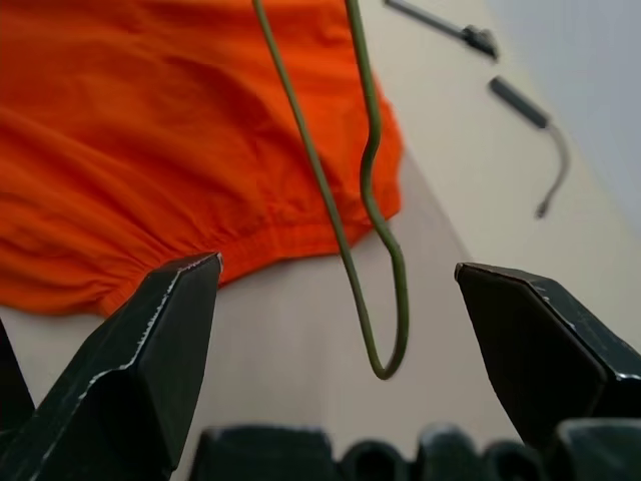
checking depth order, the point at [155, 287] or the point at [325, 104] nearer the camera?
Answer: point at [155, 287]
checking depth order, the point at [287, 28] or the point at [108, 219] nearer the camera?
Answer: point at [108, 219]
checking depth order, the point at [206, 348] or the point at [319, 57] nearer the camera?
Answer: point at [206, 348]
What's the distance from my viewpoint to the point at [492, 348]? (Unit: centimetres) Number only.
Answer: 8.6
